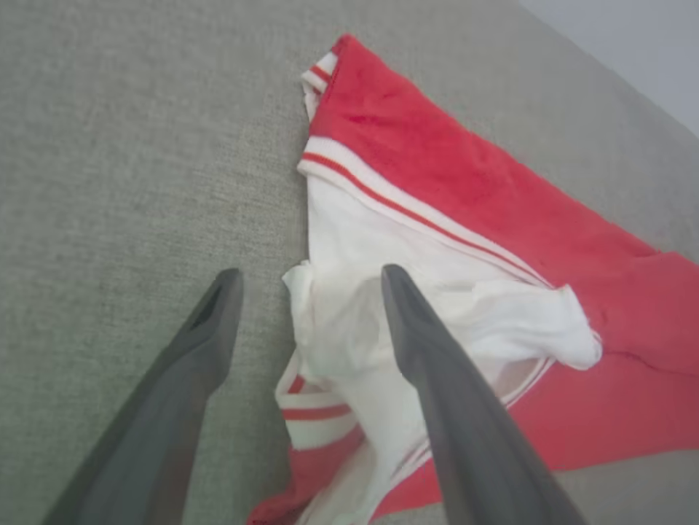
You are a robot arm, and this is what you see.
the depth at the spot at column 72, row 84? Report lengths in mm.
126 millimeters
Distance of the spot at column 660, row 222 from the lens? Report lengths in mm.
307 millimeters
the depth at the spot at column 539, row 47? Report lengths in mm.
309 millimeters
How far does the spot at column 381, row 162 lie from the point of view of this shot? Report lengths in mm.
174 millimeters
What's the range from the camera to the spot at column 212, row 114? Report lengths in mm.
149 millimeters
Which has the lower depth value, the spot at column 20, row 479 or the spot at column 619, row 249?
the spot at column 20, row 479
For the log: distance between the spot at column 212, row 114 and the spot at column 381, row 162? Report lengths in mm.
80 millimeters
